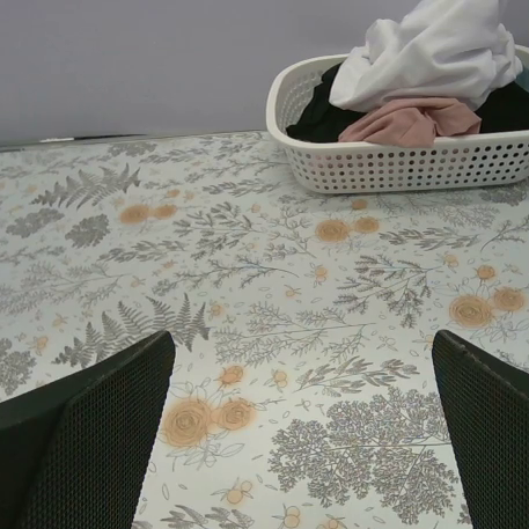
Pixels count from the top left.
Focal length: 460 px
(1) What distance along the pointing axis separates the jaws from the white cloth seen at (x=450, y=49)? In cm, please.
Solution: 38.2
(2) Where is the white cloth seen at (x=450, y=49) left-right relative to the gripper fingers, and how far? In cm, please. Positive means right.
Solution: 14.2
